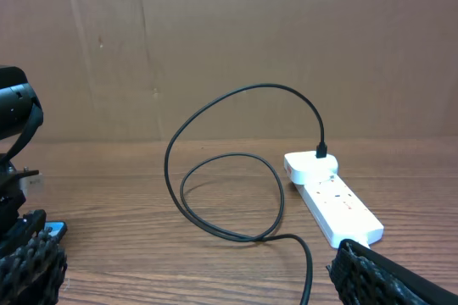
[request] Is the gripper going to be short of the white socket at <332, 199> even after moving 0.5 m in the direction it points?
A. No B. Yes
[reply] A.
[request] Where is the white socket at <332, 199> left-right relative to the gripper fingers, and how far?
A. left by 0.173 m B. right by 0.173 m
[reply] B.
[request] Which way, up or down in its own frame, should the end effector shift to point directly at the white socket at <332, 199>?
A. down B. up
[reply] A.
